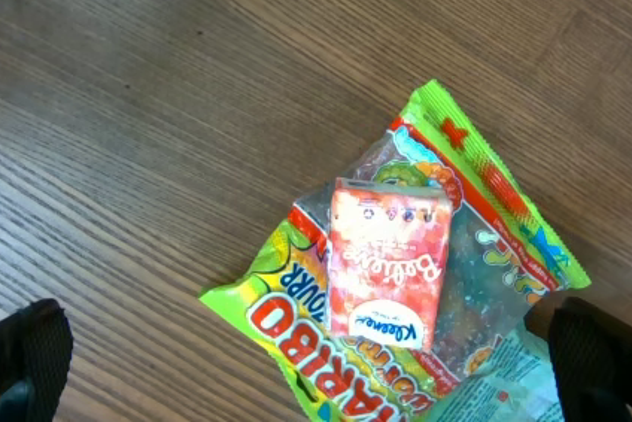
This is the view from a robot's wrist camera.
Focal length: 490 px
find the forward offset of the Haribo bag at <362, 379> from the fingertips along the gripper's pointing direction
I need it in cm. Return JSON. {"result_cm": 10.2}
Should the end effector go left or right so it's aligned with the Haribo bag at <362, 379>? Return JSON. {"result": "right"}
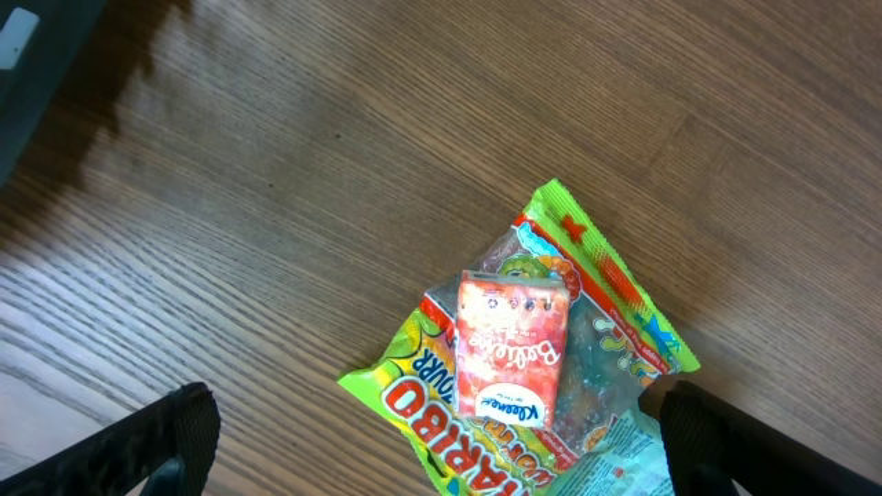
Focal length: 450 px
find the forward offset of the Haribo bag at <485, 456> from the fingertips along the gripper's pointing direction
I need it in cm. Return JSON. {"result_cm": 10.2}
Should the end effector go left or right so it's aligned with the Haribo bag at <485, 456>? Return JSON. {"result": "right"}
